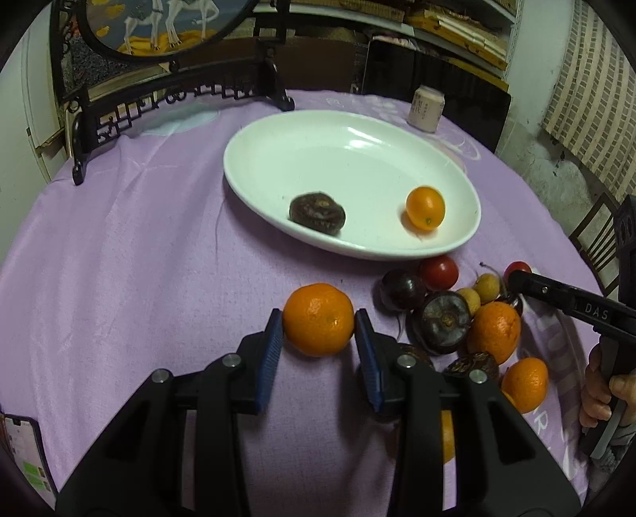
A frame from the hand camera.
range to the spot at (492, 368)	10.0 centimetres
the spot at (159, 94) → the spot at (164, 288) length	34.8 centimetres
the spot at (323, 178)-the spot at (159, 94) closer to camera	the spot at (323, 178)
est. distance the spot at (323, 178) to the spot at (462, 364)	19.9 centimetres
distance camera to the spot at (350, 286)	16.3 centimetres
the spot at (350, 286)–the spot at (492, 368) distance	10.7 centimetres
